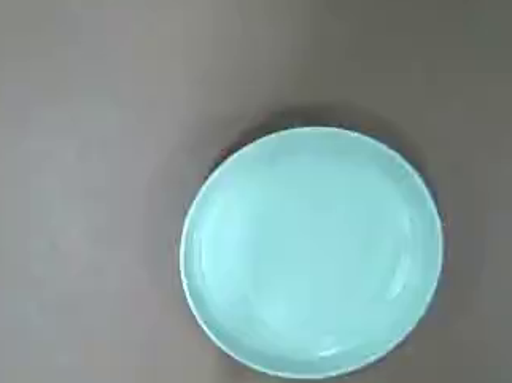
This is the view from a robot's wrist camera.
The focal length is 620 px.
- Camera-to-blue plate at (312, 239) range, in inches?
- Approximately 19.1 in
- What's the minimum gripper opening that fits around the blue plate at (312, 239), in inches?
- Approximately 7.9 in
